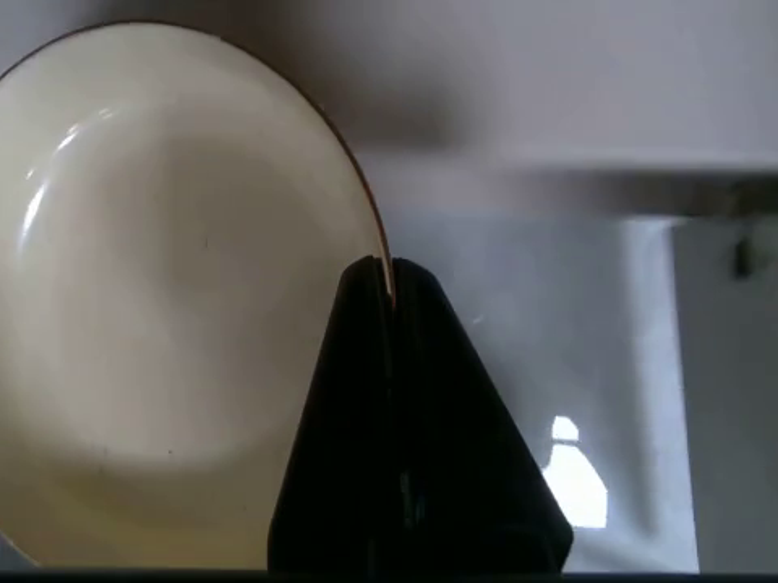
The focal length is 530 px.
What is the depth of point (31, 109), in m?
0.153
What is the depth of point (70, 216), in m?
0.166
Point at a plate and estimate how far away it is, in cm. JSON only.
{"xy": [149, 221], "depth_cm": 16.3}
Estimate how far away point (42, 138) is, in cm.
15.9
